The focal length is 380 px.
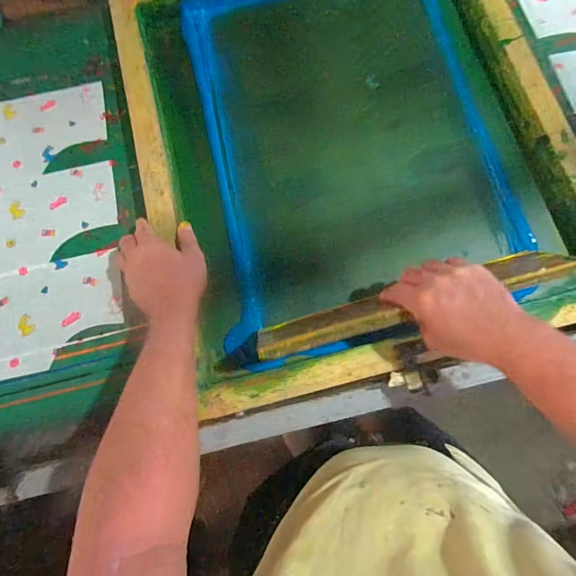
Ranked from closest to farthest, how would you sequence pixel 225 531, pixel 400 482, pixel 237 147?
pixel 400 482, pixel 225 531, pixel 237 147

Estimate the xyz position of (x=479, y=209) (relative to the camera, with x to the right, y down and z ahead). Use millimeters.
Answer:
(294, -123, 571)

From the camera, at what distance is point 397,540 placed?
32.1cm

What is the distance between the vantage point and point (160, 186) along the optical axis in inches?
21.64

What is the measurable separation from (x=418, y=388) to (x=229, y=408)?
0.240 metres

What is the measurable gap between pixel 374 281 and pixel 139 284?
33.2cm

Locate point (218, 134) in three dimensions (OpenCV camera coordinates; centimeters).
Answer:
(-11.5, -25.7, 60.9)

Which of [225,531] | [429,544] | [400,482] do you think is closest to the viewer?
[429,544]

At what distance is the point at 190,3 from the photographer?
2.070 ft

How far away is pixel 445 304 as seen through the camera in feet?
1.286

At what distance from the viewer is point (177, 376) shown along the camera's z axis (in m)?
0.410

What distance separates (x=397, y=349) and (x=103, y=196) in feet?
1.656

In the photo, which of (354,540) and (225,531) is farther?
(225,531)

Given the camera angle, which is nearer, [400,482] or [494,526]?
[494,526]

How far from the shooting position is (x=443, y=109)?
61.3 cm

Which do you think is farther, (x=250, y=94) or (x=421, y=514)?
(x=250, y=94)

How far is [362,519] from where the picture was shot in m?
0.347

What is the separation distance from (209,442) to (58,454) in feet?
0.714

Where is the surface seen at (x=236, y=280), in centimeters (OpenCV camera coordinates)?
(-7.6, -1.5, 55.8)

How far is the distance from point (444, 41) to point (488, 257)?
389 mm

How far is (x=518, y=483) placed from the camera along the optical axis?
1236 millimetres

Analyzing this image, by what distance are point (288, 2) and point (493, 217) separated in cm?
51.3

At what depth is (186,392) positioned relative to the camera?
41.5 centimetres
